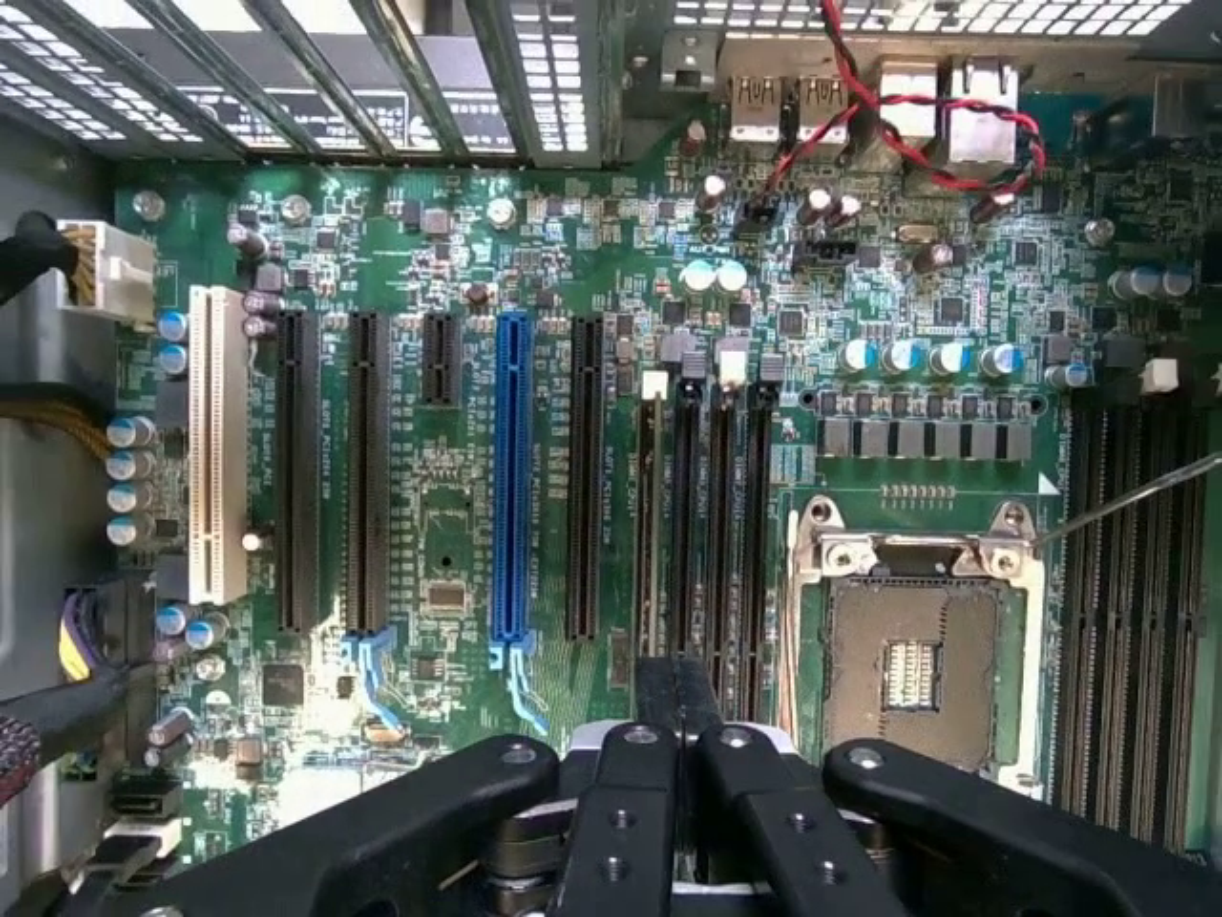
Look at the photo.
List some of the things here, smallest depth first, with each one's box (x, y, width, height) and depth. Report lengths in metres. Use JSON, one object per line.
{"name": "white PCI slot", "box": [187, 287, 61, 319], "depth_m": 0.196}
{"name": "silver cylindrical capacitor", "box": [695, 174, 32, 40], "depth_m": 0.199}
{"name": "silver cylindrical capacitor", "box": [796, 187, 40, 40], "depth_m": 0.199}
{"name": "silver cylindrical capacitor", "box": [911, 243, 44, 32], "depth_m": 0.201}
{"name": "silver cylindrical capacitor", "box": [227, 224, 40, 36], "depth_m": 0.203}
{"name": "black memory slot", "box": [739, 384, 38, 338], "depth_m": 0.203}
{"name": "black expansion slot", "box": [273, 311, 48, 321], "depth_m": 0.204}
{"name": "silver cylindrical capacitor", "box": [105, 449, 50, 32], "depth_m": 0.204}
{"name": "silver cylindrical capacitor", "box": [105, 415, 52, 34], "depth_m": 0.205}
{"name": "silver cylindrical capacitor", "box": [107, 512, 48, 36], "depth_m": 0.205}
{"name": "blue expansion slot", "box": [491, 311, 42, 333], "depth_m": 0.206}
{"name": "silver cylindrical capacitor", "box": [980, 344, 43, 34], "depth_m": 0.206}
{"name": "black expansion slot", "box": [346, 313, 44, 323], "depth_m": 0.206}
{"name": "silver cylindrical capacitor", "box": [1109, 266, 52, 36], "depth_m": 0.206}
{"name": "silver cylindrical capacitor", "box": [836, 338, 40, 36], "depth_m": 0.207}
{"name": "silver cylindrical capacitor", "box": [1044, 363, 48, 29], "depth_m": 0.207}
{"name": "black expansion slot", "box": [565, 317, 38, 323], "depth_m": 0.209}
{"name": "silver cylindrical capacitor", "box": [147, 707, 48, 40], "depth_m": 0.211}
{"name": "black memory slot", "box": [666, 380, 37, 273], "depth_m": 0.212}
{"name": "black memory slot", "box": [705, 386, 32, 317], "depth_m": 0.213}

